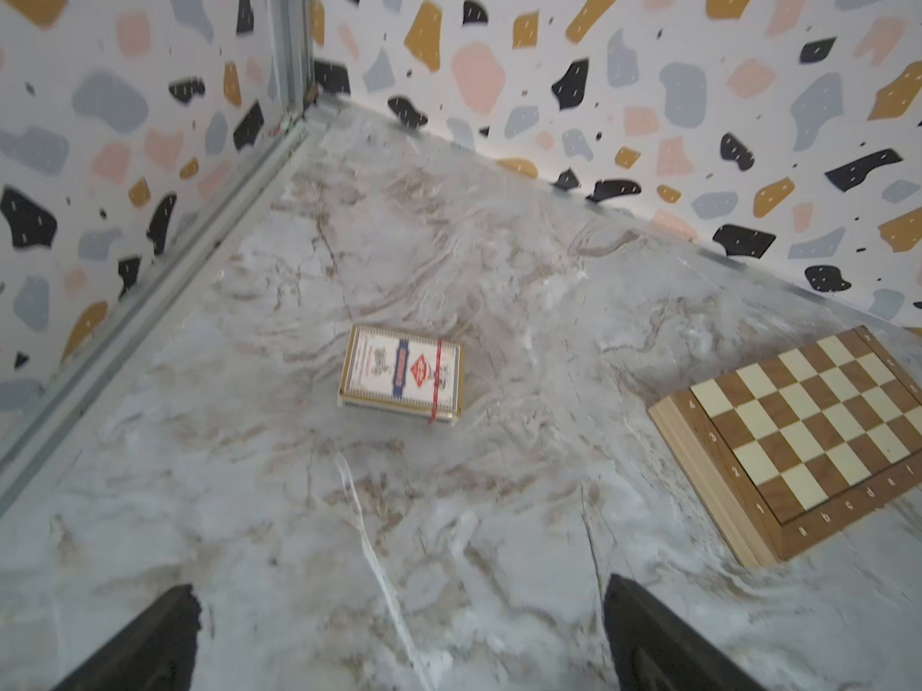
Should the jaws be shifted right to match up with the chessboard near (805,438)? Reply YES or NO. YES.
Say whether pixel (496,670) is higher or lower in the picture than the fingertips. Pixel (496,670) is lower in the picture.
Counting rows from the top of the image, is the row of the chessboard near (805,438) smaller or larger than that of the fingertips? The row number is smaller for the chessboard near (805,438).
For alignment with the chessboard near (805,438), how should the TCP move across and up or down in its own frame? Shift 31.1 cm to the right and 10.0 cm down.
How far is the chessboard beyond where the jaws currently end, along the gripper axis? 19.9 cm ahead.
